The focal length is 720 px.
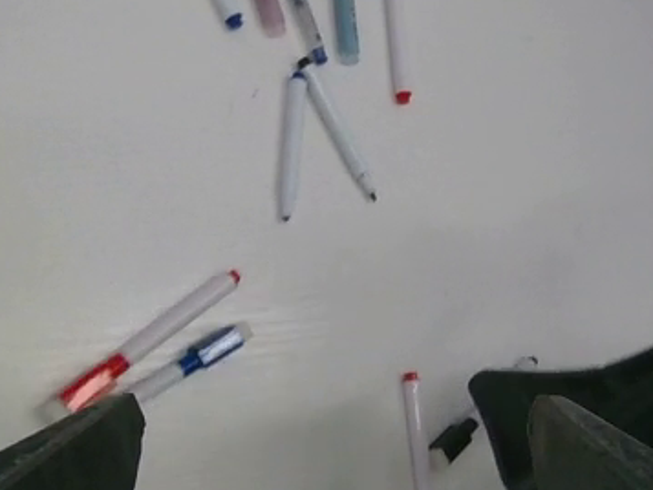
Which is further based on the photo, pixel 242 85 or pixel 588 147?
pixel 588 147

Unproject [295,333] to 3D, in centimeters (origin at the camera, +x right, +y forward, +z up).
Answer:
(-1.6, 37.3, -4.7)

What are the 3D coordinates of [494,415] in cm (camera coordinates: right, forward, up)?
(7.8, 32.1, -7.9)

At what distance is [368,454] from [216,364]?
0.329 ft

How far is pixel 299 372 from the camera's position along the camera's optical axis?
36.9cm

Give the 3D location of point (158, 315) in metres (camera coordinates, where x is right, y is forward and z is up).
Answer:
(-0.078, 0.337, -0.033)

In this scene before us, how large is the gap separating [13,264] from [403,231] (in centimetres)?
21.4

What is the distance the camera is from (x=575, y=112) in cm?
54.2

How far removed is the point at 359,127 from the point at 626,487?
13.82 inches

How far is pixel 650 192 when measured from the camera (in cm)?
57.5

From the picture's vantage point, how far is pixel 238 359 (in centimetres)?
35.3

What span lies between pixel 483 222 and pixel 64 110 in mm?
259

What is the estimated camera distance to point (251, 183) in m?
0.380

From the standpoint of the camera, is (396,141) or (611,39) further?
(611,39)

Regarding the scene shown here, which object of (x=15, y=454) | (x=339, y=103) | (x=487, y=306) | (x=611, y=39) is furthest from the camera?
(x=611, y=39)

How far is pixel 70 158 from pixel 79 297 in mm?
63

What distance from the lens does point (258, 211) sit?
37.8 centimetres

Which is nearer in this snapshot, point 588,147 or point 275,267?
point 275,267

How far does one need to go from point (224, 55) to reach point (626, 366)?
25.2 cm

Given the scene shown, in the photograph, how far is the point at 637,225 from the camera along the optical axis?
1.829ft

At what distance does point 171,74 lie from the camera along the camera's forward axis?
0.370 m

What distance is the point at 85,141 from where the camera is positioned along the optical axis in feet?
1.109

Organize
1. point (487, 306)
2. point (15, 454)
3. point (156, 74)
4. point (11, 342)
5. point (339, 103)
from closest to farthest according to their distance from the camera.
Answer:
point (15, 454) < point (11, 342) < point (156, 74) < point (339, 103) < point (487, 306)
